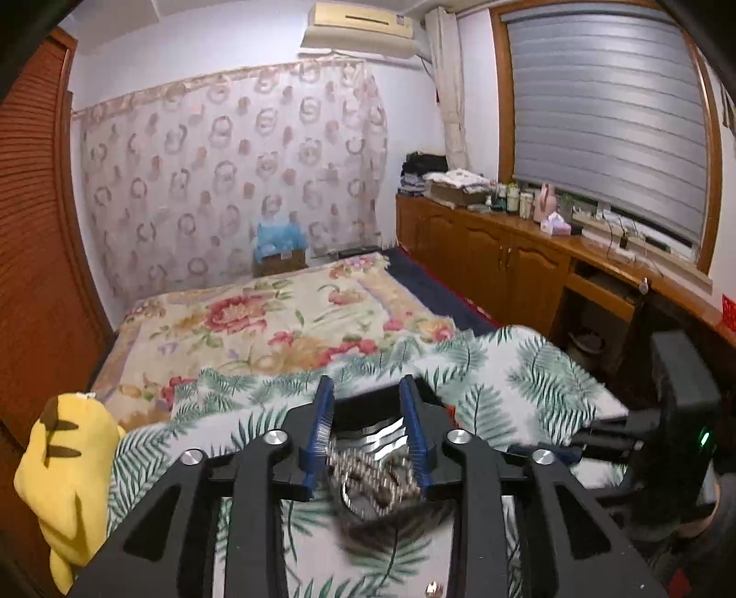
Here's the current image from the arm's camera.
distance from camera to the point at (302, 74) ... 5 feet.
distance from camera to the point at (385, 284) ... 4 feet.
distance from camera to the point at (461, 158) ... 6 feet.
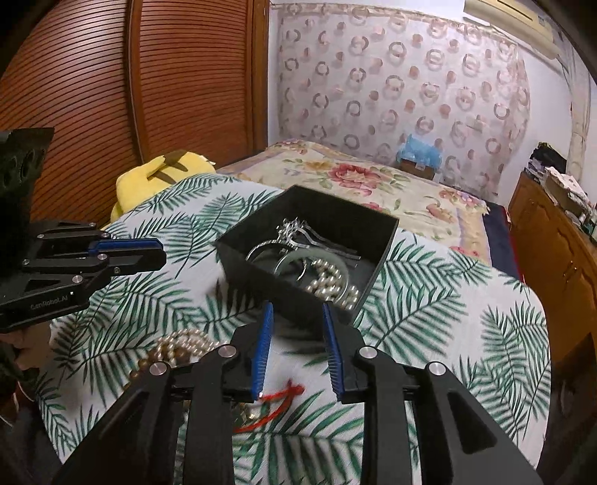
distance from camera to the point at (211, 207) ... 1 foot.
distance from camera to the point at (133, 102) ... 2 feet.
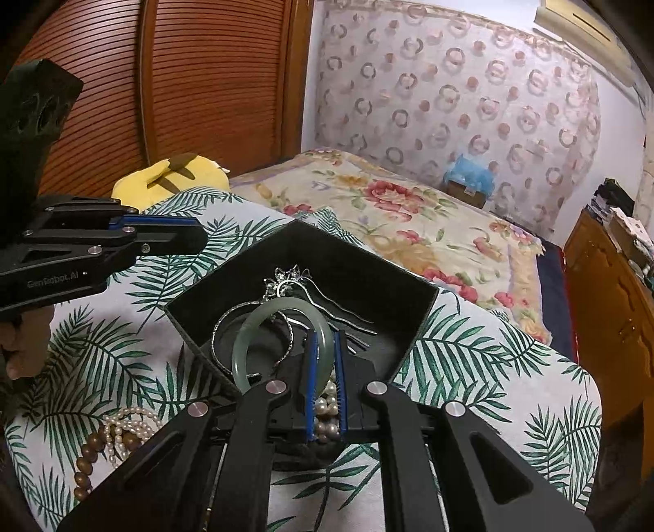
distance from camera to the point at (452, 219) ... 3 feet.
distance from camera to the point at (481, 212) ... 3 feet.
